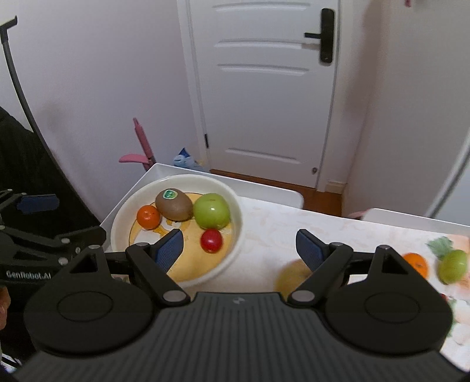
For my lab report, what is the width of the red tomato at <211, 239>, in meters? 0.029 metres.
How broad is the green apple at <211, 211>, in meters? 0.050 metres.
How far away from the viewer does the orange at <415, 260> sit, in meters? 0.203 metres.
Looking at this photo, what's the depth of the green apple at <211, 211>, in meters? 0.288 metres.
